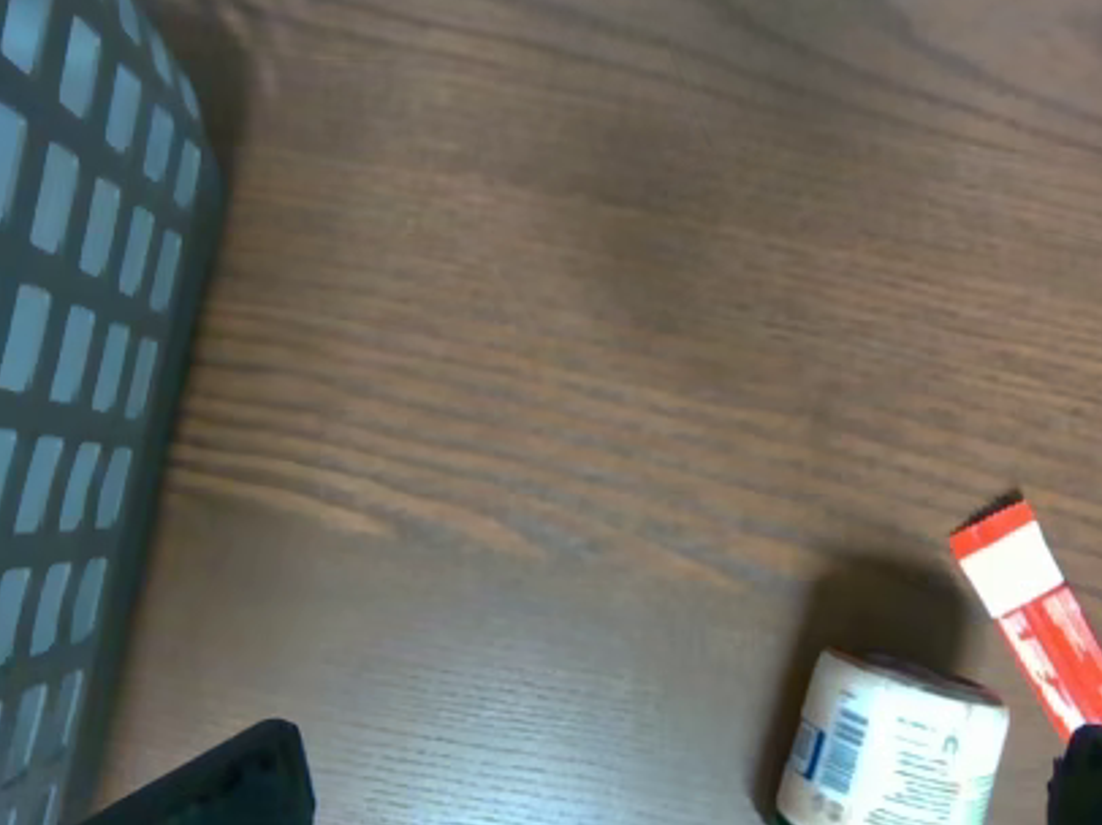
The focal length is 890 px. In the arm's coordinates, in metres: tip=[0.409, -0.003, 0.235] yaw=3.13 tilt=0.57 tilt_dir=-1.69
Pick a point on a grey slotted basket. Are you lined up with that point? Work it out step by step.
Grey slotted basket: pixel (12, 180)
Where the gripper would land: (626, 619)
Error right in the picture ≈ -0.146 m
Error up in the picture ≈ 0.109 m
Picture right, in the arm's axes = (cos(yaw), sin(yaw)) = (cos(3.13), sin(3.13)) = (-1.000, 0.012)
Picture up, in the arm's axes = (-sin(yaw), cos(yaw)) = (-0.012, -1.000)
Move = error right × picture right + error up × picture up = -0.146 × (-1.000, 0.012) + 0.109 × (-0.012, -1.000) = (0.145, -0.111) m
Target = tip + move = (0.409, -0.003) + (0.145, -0.111) = (0.554, -0.114) m
Distance to move = √(0.145² + (-0.111)²) = 0.183 m
Lined up (within 0.02 m)? 0.183 ≥ 0.02, so no
